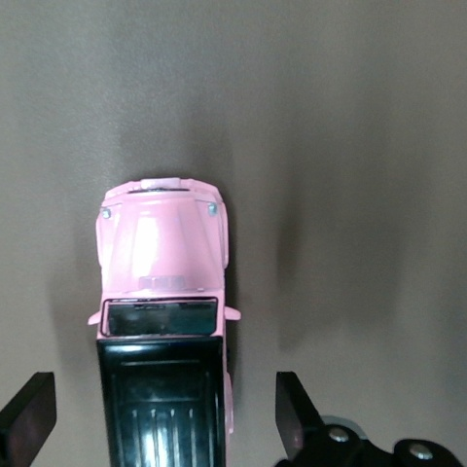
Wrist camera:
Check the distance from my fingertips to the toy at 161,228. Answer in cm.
Around 7.4 cm to the toy at 161,228.

